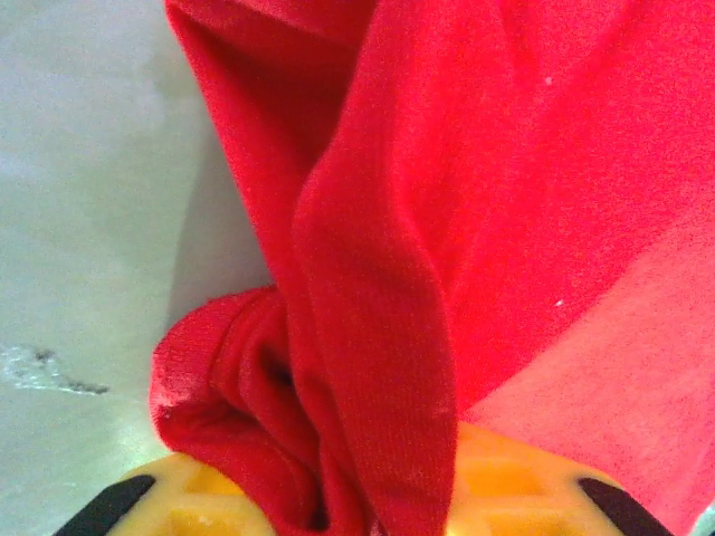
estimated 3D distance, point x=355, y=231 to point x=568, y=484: 0.047 meters.
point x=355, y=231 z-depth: 0.064 meters.
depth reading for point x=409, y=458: 0.061 meters.
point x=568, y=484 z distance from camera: 0.061 meters.
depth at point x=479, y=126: 0.077 meters.
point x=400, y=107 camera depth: 0.066 meters.
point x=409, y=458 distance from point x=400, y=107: 0.051 meters.
